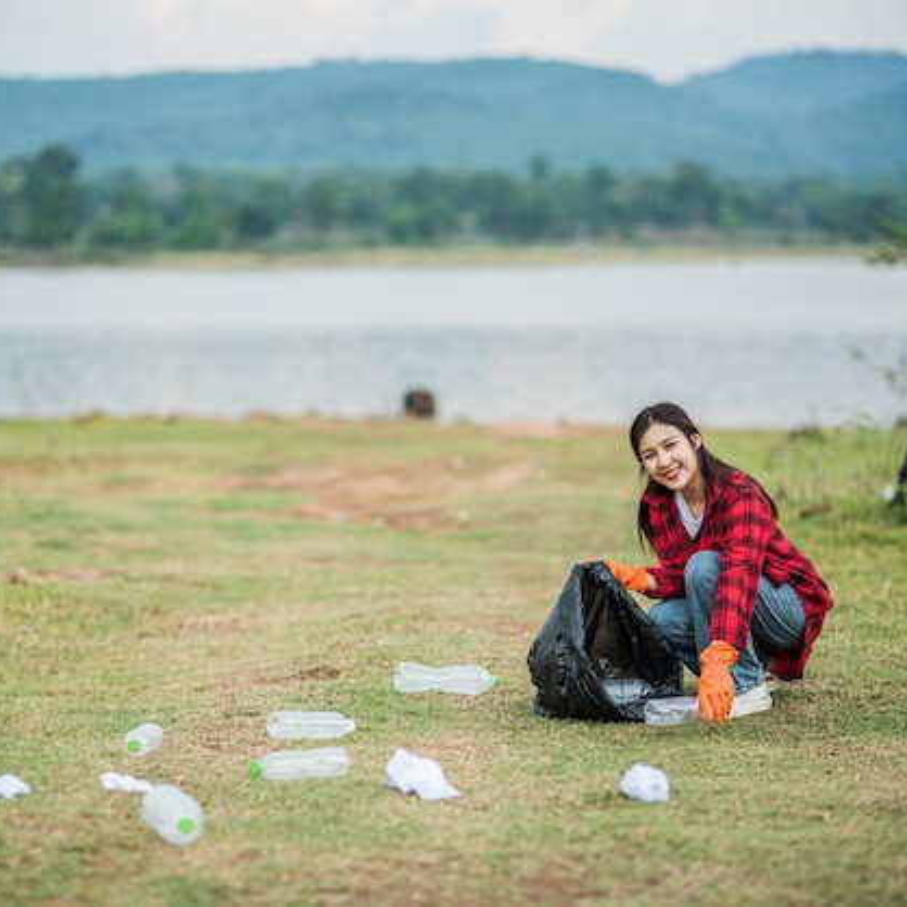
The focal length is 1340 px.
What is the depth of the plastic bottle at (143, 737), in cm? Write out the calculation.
Endpoints: (122, 739), (164, 739)
Actual span ~ 19.1 cm
Apparent span = 164 - 122 = 42 px
Depth = focal length * actual span / apparent span = 1340 * 19.1 / 42 = 609.4 cm
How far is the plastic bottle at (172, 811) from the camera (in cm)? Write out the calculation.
Endpoints: (141, 815), (203, 815)
Actual span ~ 23.1 cm
Apparent span = 203 - 141 = 62 px
Depth = focal length * actual span / apparent span = 1340 * 23.1 / 62 = 499.3 cm
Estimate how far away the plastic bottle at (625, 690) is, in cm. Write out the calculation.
Endpoints: (603, 689), (654, 689)
Actual span ~ 24.6 cm
Apparent span = 654 - 603 = 51 px
Depth = focal length * actual span / apparent span = 1340 * 24.6 / 51 = 646.4 cm
